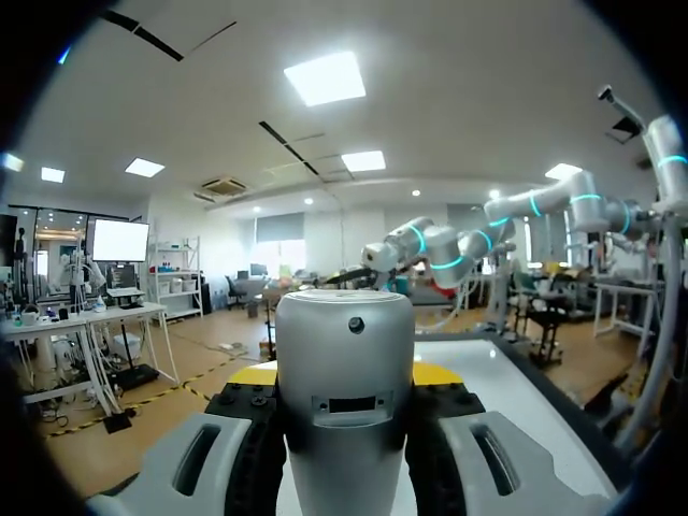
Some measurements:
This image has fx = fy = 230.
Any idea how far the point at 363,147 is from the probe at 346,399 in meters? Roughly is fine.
3.3
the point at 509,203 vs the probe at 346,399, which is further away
point at 509,203
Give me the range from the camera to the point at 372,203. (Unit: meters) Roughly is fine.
4.9
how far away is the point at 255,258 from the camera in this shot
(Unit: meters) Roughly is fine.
5.3
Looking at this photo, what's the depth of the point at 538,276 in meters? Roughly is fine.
3.5
